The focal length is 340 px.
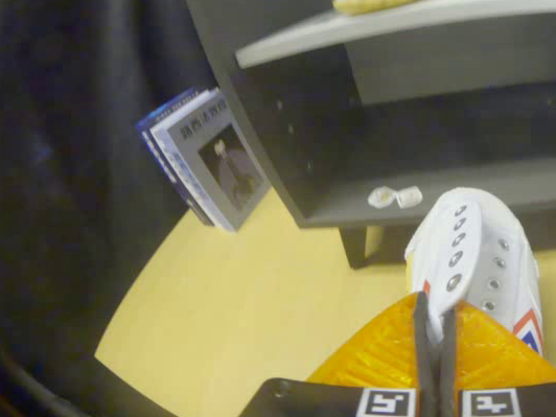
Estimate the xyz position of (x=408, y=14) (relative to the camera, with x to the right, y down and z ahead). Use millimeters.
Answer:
(76, -152, 187)

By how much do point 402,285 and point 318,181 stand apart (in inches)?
7.15

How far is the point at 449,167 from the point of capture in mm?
341

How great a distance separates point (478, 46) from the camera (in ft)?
1.294

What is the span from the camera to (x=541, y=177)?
0.264 metres

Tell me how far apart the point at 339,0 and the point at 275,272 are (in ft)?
1.420

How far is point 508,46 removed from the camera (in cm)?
37.0

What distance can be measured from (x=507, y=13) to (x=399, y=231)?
37.5 centimetres

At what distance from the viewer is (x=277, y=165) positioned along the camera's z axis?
1.111 feet

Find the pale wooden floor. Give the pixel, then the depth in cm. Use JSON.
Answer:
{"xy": [253, 308], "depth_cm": 49.8}

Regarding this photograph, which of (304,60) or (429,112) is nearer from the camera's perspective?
(304,60)

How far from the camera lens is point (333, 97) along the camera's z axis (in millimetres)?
443

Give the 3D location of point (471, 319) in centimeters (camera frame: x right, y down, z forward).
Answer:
(6.6, 5.0, 10.6)

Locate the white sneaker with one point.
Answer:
(478, 258)

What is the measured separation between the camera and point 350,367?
0.320 feet

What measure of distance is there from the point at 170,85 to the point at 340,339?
772 mm

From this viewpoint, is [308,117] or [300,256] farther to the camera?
[300,256]

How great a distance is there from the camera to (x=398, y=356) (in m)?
0.097

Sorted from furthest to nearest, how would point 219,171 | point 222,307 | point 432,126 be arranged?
point 219,171 → point 222,307 → point 432,126
